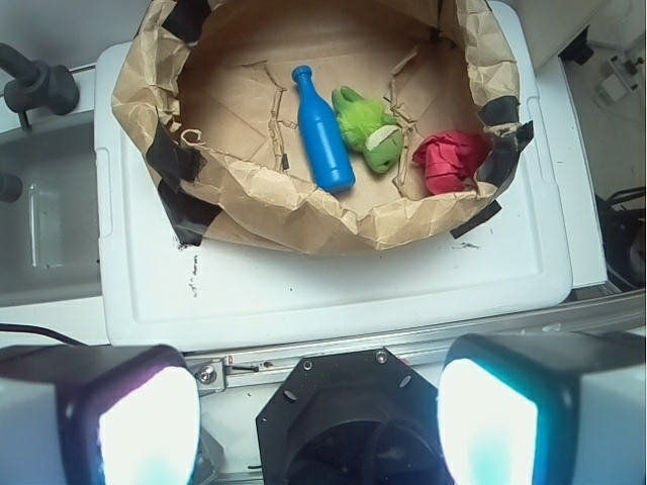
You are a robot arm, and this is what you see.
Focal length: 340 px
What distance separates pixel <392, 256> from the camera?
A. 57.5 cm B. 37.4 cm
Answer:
B
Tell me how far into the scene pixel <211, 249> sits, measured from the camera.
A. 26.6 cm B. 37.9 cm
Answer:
B
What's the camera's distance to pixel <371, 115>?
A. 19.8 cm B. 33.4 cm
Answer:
B
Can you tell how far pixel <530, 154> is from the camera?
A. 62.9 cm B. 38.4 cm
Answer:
B
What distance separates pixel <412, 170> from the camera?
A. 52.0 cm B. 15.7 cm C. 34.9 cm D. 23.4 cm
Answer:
C
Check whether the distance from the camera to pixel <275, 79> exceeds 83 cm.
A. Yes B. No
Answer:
B
